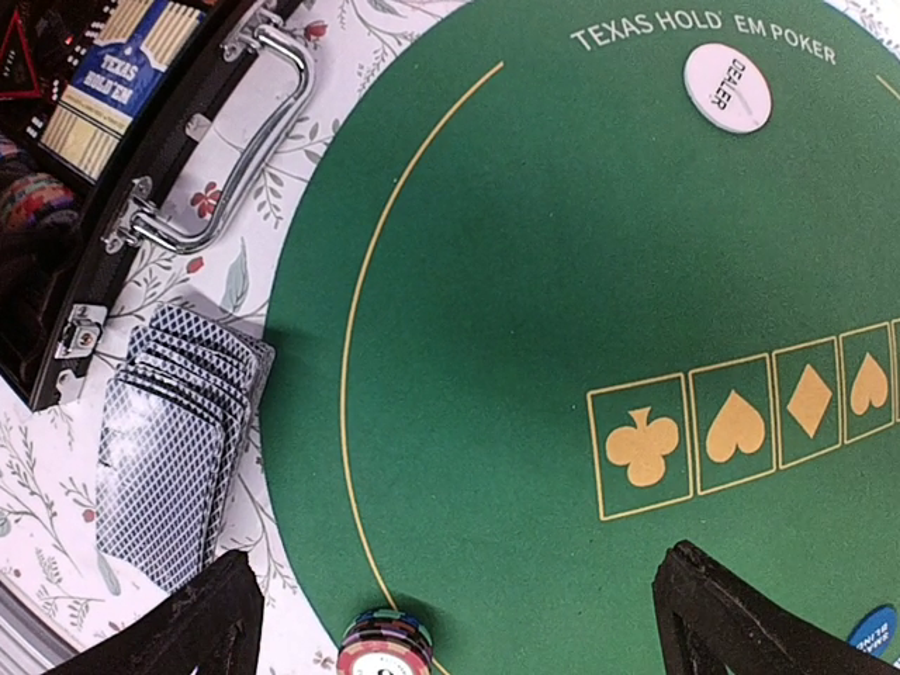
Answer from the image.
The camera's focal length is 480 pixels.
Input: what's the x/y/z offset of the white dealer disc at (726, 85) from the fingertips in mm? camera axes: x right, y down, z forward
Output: 127, -169, 84
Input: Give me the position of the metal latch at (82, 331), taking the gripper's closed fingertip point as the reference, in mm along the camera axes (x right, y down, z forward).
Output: -162, -54, 72
